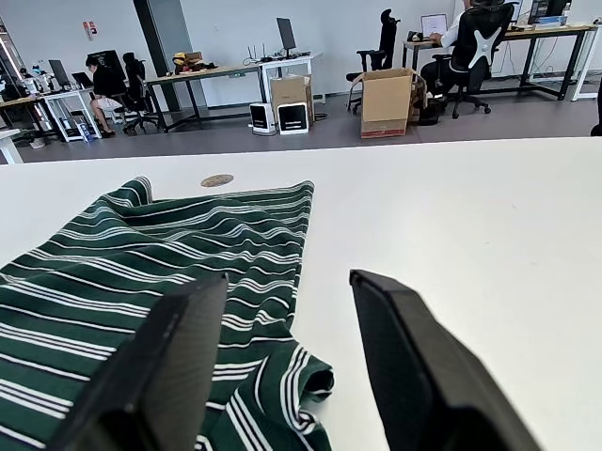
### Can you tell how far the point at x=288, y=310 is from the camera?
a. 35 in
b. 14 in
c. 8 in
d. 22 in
c

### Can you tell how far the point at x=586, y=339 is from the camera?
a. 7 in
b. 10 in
a

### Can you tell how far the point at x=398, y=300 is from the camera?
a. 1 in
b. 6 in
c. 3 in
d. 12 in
c

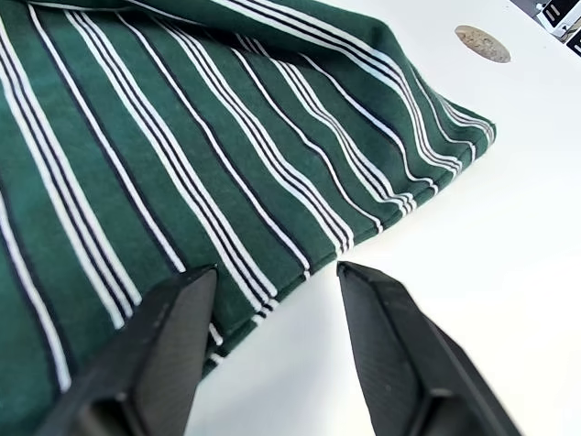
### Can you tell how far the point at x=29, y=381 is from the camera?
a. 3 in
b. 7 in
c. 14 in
a

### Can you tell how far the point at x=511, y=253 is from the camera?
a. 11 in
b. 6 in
b

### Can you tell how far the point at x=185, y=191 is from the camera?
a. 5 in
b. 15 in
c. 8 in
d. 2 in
a

